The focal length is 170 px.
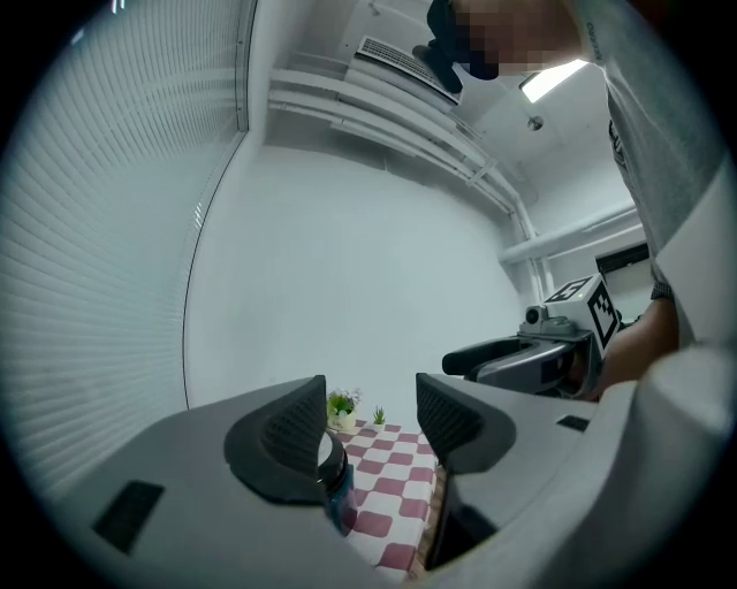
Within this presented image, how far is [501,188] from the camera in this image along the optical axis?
157.8 cm

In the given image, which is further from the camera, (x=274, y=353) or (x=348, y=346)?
(x=348, y=346)

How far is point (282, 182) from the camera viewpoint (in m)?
0.989

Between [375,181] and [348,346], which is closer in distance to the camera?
[348,346]

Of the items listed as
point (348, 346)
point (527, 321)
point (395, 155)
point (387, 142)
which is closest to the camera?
point (527, 321)

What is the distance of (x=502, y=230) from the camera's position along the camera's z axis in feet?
6.890

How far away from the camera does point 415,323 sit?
1.177m

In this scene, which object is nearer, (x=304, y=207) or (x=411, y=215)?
(x=304, y=207)

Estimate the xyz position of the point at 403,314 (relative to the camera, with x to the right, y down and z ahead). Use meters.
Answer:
(0.227, 0.159, 1.155)

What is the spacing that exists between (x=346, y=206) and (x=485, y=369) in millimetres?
1255

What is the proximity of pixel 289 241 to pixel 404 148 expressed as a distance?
4.116 ft

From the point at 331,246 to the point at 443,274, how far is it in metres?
0.934

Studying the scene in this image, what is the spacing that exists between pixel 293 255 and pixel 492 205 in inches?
111.99

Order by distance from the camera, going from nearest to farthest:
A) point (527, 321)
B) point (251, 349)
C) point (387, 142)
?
1. point (527, 321)
2. point (251, 349)
3. point (387, 142)

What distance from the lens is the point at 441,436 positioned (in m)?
0.063

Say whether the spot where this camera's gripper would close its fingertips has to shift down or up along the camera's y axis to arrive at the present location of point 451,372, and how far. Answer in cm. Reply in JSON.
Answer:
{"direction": "down", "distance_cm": 3.3}

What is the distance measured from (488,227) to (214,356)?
2.908m

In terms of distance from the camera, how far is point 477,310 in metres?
1.489

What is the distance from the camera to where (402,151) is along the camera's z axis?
4.222 ft

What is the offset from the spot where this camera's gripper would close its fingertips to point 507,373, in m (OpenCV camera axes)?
(0.079, -0.001, -0.023)

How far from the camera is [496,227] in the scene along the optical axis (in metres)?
2.076

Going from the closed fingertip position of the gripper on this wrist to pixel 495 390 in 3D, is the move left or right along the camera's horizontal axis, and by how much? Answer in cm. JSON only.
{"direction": "right", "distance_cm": 4.2}

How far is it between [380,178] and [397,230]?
51.3 centimetres

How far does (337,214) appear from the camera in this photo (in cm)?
110.6

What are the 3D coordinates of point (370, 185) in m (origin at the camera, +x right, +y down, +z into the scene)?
(0.001, -0.847, 1.269)

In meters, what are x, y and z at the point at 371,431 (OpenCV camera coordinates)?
(0.006, 0.628, 0.648)

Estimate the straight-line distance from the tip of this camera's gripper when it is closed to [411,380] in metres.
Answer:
1.151
